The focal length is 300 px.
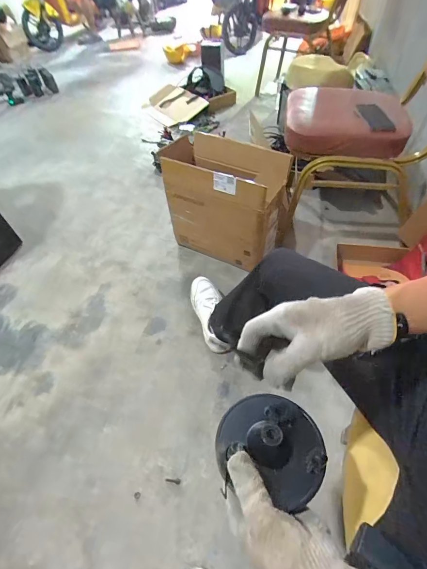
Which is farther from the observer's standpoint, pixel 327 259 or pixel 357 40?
pixel 357 40

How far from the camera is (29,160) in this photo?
1761 mm

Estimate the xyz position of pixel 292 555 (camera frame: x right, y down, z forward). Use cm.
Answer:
(7.0, 23.8, 26.9)

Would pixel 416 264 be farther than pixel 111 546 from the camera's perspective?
Yes

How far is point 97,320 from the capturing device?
1.064 meters

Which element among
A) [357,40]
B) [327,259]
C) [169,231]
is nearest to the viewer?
[327,259]

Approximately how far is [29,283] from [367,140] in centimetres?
130.4

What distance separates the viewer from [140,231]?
1.315 m

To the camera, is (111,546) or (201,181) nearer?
(111,546)

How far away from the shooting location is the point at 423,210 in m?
0.971

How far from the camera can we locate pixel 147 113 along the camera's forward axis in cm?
232.4

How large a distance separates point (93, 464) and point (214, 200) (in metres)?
0.820

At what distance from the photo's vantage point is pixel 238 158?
1.047m

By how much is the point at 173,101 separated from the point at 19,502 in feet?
8.323

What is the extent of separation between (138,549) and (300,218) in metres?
1.288

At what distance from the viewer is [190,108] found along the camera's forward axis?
2.257 m

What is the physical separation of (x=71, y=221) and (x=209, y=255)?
653 millimetres

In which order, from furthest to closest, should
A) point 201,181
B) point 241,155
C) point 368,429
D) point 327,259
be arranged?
point 327,259 → point 241,155 → point 201,181 → point 368,429

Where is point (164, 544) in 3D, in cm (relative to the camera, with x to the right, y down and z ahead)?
(-10.9, 57.4, 68.3)

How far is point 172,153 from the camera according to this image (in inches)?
43.95

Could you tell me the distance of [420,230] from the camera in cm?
102.9

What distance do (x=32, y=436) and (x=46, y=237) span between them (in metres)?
0.807

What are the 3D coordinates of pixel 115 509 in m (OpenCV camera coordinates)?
(-0.228, 0.521, 0.715)
